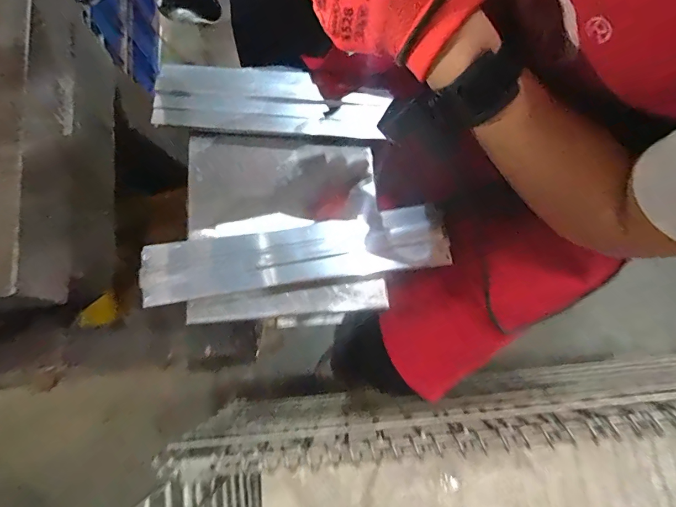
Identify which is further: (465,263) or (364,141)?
(364,141)

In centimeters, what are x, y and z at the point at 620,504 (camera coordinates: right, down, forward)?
(51.2, 45.5, 69.4)

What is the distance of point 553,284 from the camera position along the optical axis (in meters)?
0.395

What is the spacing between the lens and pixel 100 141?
0.443 m

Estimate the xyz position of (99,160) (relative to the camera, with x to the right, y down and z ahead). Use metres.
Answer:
(-0.275, -0.107, 0.440)

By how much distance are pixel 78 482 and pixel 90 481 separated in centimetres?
2.7

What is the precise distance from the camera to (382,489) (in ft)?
2.492

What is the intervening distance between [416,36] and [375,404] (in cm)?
56.5

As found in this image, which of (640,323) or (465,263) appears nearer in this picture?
(465,263)

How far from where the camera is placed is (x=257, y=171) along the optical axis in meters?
0.468

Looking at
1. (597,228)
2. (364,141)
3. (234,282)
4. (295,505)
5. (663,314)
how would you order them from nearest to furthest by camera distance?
(597,228) → (234,282) → (364,141) → (295,505) → (663,314)

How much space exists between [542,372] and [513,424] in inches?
13.80

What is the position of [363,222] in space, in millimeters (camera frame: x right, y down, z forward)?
(29, -34, 428)

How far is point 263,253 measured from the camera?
0.424 meters

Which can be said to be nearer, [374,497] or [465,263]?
[465,263]

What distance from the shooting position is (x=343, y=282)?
1.398 ft

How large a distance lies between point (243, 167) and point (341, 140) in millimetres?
125

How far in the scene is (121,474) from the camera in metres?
0.831

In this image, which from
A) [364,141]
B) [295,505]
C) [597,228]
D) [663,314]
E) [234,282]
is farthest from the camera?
[663,314]

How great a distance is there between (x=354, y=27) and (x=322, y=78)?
229 mm

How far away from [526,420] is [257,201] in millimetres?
418

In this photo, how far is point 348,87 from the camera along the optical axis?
46.4cm

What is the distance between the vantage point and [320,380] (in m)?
0.863
